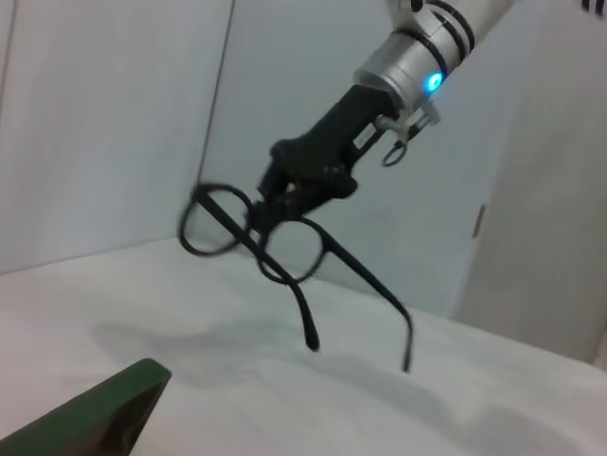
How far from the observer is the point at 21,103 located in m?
0.598

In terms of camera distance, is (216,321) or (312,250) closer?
(216,321)

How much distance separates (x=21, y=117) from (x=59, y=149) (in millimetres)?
66

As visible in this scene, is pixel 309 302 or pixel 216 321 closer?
pixel 216 321

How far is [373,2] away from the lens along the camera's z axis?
2.749 ft

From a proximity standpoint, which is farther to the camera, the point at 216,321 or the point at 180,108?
the point at 180,108

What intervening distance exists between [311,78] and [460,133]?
203mm

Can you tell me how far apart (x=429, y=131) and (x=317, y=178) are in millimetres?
376

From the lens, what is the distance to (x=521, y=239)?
68.65 inches

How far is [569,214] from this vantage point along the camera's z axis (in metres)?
1.714

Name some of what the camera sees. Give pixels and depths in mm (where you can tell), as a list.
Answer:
- case lid [71, 434]: 278 mm
- glasses [294, 252]

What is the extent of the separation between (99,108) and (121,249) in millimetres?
194

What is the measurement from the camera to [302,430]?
48.8 centimetres

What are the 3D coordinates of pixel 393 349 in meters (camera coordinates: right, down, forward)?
(0.093, 0.126, 0.704)

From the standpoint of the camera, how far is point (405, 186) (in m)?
0.862

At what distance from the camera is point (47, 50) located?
23.90 inches

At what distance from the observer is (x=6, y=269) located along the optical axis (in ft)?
2.120

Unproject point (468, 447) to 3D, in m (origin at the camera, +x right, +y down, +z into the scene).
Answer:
(0.126, 0.168, 0.524)
